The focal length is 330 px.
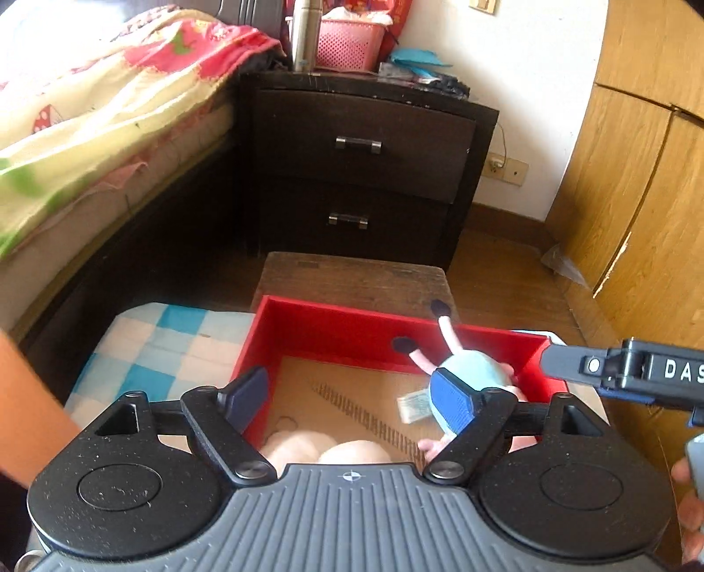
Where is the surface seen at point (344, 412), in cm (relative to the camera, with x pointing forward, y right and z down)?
(27.8, -0.6, 10.2)

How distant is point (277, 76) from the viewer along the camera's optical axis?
533 millimetres

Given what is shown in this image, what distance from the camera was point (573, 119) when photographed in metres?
0.790

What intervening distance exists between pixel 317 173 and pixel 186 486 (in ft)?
2.221

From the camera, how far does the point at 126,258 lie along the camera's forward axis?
35.7 cm

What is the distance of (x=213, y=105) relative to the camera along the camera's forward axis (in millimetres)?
502

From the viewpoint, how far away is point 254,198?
2.336 ft

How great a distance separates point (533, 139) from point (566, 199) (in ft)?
0.751

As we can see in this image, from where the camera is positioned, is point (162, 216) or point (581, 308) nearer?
point (162, 216)

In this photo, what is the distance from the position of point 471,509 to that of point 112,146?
43.8 centimetres

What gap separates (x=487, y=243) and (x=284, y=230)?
2.320 ft

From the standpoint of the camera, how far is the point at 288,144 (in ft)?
2.032

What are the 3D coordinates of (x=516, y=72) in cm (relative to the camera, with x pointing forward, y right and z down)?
(74.6, 51.1, -69.4)

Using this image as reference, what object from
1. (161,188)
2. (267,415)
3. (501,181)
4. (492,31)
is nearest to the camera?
(267,415)

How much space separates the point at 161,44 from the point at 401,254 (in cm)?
74.9

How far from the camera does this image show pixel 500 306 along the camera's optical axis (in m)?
0.830

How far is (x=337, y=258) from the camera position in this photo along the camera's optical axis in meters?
0.476

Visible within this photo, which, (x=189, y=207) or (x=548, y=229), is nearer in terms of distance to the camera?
(x=189, y=207)

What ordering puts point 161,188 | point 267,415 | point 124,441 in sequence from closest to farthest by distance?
point 124,441, point 267,415, point 161,188

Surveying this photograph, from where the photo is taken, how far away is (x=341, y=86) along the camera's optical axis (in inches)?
21.31

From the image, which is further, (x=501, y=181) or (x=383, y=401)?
(x=501, y=181)

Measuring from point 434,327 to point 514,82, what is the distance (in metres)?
0.954

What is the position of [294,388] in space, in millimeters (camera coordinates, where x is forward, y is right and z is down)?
(291, -52, 83)
